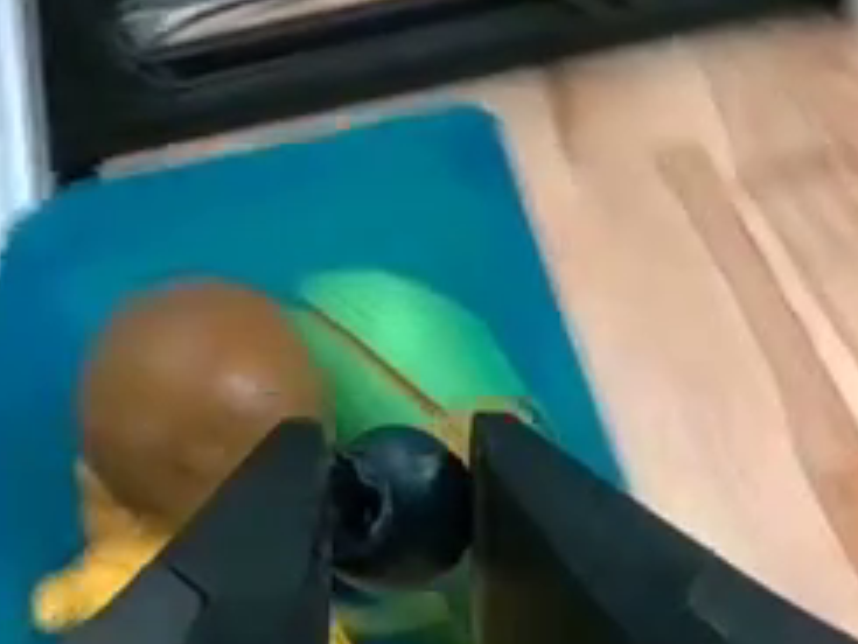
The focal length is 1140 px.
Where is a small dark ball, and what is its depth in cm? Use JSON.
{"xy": [400, 491], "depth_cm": 10.2}
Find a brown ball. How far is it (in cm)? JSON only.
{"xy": [197, 376], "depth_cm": 21.8}
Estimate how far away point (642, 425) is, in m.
0.273
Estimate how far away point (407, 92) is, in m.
0.473
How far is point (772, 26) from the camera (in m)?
0.443
